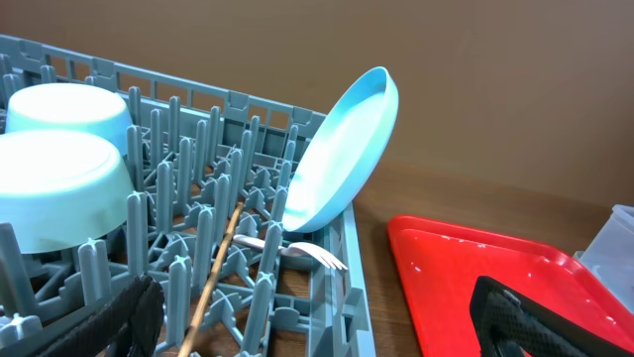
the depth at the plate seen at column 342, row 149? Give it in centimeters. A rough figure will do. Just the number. 36
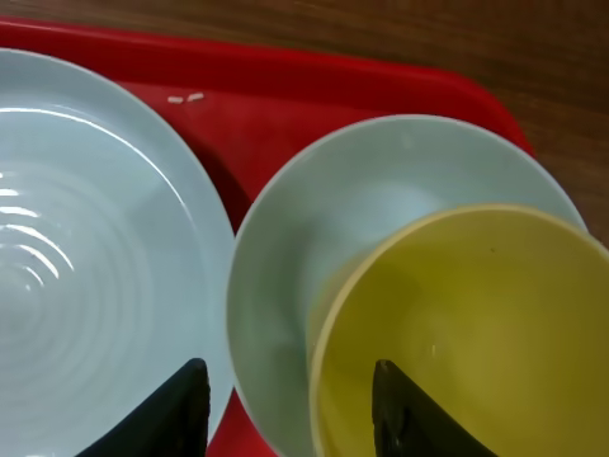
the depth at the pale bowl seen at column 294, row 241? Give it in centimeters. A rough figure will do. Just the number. 15
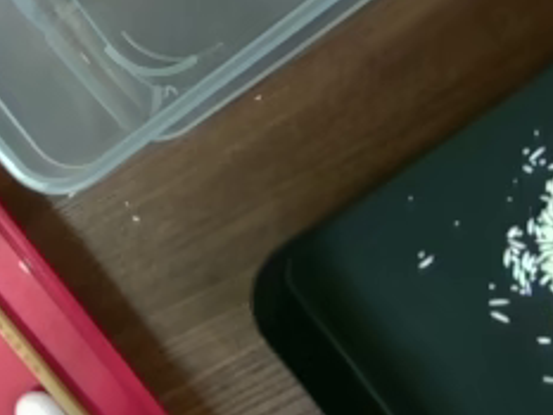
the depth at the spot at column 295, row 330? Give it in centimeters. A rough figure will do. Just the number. 33
